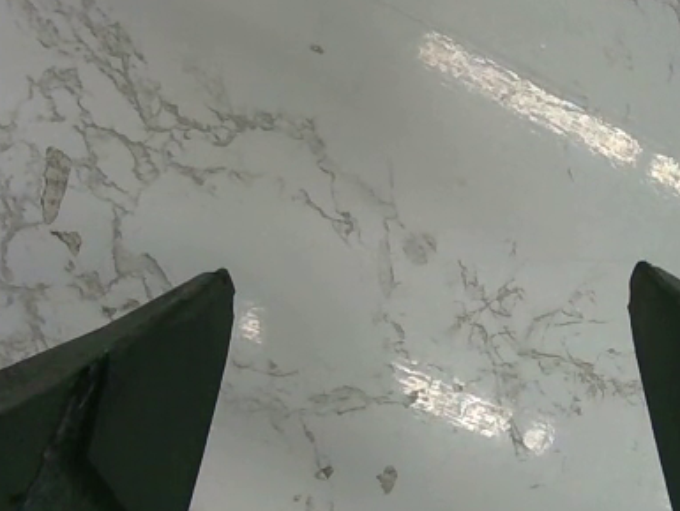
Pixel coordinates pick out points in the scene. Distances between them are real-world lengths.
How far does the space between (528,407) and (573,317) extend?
4.1 centimetres

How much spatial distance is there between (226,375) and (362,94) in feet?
0.388

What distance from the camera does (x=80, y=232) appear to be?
0.265m

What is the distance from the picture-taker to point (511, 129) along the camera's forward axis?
26.7 cm

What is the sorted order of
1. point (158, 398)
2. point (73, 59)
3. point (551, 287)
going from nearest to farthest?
point (158, 398) → point (73, 59) → point (551, 287)

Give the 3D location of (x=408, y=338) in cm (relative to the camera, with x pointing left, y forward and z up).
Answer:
(-2.8, 27.6, -3.3)

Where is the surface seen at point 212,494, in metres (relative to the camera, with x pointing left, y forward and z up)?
(0.047, 0.281, -0.090)

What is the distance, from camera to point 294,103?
0.262 m

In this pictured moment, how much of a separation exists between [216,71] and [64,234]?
80 mm

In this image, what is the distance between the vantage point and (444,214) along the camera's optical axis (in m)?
0.270

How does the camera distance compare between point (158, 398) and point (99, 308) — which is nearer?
point (158, 398)

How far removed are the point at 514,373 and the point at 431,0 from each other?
15.2 cm

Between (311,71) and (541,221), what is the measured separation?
10.8cm

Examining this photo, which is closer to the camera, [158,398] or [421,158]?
[158,398]

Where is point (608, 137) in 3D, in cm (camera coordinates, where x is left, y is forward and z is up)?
(-10.9, 26.9, 4.8)

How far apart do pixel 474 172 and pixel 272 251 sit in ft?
0.274

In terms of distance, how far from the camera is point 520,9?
0.260 meters

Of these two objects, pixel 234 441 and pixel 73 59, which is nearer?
pixel 73 59

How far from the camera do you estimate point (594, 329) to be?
280 millimetres

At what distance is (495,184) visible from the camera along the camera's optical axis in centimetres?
27.0

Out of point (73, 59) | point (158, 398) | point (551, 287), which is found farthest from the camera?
point (551, 287)

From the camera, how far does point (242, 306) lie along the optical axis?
27.1 cm

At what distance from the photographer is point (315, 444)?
0.920ft
